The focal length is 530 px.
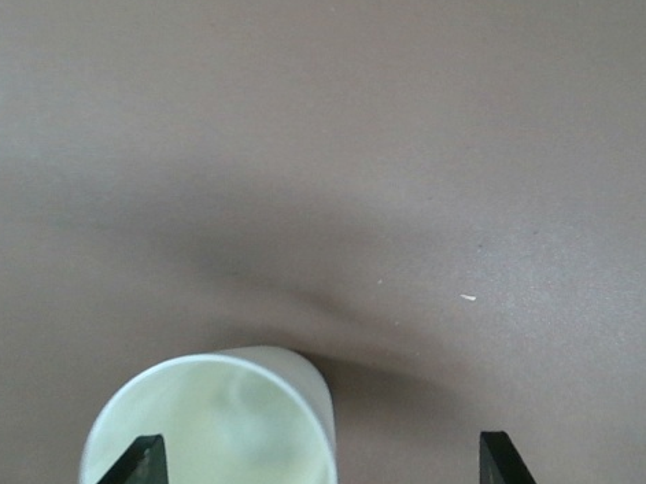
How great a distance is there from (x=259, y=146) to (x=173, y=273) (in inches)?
2.72

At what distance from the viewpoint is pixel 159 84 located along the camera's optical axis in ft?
0.813

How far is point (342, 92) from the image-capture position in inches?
9.31

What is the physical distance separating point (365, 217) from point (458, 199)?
0.041 metres

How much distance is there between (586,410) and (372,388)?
0.091 m

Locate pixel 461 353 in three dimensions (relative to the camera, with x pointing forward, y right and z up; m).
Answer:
(0.225, 0.060, -0.048)

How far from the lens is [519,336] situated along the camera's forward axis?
0.222 m

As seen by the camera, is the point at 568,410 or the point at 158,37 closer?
the point at 568,410

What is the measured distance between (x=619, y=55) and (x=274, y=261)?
0.573ft

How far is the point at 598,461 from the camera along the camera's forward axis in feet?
0.705

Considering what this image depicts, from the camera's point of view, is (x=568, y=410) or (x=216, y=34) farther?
(x=216, y=34)

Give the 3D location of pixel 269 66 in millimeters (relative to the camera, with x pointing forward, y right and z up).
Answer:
(241, -24, 79)

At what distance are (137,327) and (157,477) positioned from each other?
11.0 centimetres

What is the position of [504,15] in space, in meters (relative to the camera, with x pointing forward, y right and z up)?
(0.228, 0.080, 0.100)

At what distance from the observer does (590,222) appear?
0.220 meters

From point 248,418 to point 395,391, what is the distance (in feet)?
0.216

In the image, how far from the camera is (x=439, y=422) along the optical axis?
0.736ft

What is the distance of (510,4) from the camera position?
22.8 cm

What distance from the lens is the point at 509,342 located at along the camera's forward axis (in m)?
0.222

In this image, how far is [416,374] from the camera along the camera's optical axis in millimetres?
227

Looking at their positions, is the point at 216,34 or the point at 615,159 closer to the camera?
the point at 615,159
